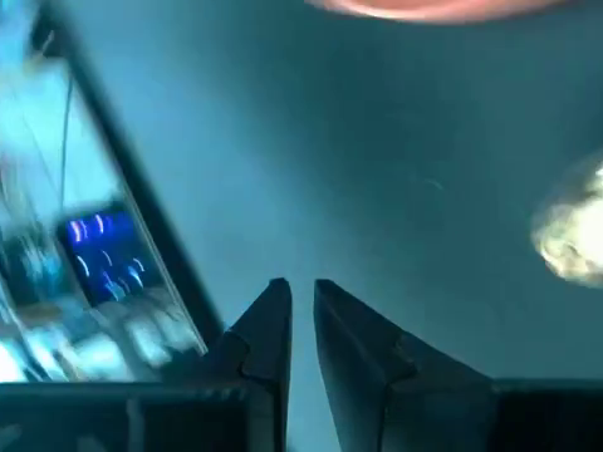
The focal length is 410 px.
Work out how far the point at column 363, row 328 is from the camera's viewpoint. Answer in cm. Somewhere near 7.7 cm.
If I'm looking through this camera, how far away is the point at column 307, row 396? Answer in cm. Approximately 34.1 cm.
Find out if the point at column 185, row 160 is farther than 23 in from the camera No.
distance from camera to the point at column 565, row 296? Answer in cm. I'd estimate 16.9 cm.
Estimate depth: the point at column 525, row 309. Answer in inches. The depth is 7.2 in.
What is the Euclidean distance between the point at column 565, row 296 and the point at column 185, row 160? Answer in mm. 290 mm
